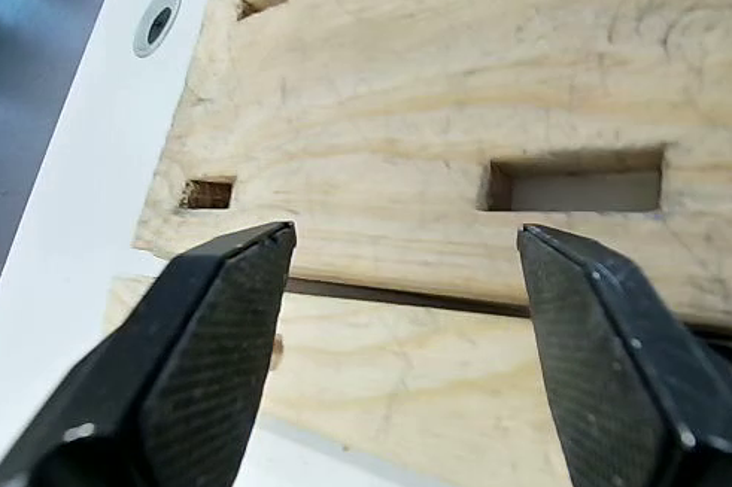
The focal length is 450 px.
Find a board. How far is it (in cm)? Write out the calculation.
Location: (431, 390)
Endpoints: (412, 470), (468, 313)
Size in pixels = √((468 - 412)² + (470 - 313)²) = 167 px
Real size ≈ 3.8 cm
Distance = focal length · real size / size in pixels = 450 · 3.8 / 167 = 10.2 cm
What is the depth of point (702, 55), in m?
0.089
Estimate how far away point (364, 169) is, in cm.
13.4
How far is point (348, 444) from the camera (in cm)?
11.6
